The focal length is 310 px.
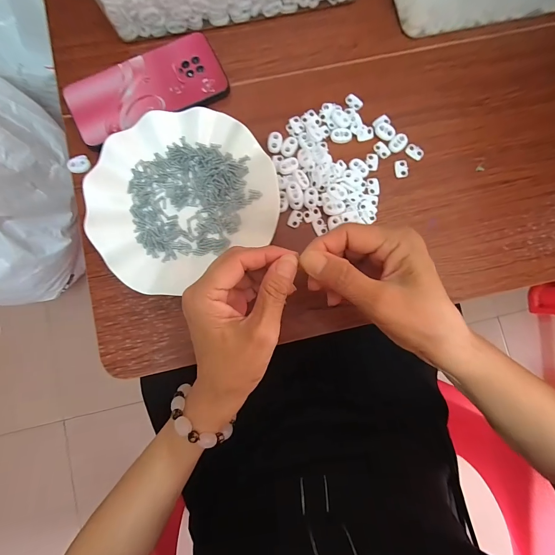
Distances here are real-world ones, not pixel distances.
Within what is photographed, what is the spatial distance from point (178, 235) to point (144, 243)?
0.034 metres

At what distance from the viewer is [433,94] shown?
0.355m

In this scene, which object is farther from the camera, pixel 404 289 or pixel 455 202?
pixel 455 202

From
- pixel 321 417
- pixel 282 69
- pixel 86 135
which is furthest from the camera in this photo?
pixel 321 417

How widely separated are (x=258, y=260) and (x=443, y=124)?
0.289 metres

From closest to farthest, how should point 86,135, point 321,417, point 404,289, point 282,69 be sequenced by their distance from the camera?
1. point 404,289
2. point 86,135
3. point 282,69
4. point 321,417

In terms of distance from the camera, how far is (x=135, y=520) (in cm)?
22.9

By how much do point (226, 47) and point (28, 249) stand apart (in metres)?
0.498

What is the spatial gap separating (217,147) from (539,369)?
99.5cm

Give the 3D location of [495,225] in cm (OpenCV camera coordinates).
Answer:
(23.5, -5.6, 33.3)

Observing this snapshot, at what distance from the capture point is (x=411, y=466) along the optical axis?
0.364 metres

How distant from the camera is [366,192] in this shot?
1.082 feet

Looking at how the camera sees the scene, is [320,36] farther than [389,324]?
Yes

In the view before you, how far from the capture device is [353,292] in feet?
0.673

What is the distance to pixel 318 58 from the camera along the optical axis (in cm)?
35.2

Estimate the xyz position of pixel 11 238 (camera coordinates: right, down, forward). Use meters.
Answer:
(-0.465, -0.069, 0.531)

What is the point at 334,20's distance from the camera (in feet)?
1.163

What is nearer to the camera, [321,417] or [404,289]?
[404,289]

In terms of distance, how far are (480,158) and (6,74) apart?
774 mm

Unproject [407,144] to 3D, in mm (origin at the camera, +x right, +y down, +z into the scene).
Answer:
(141, -145, 337)

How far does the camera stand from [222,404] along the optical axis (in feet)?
0.692

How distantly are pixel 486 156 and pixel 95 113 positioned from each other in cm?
42.6

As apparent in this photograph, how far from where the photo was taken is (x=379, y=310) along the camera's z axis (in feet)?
0.657
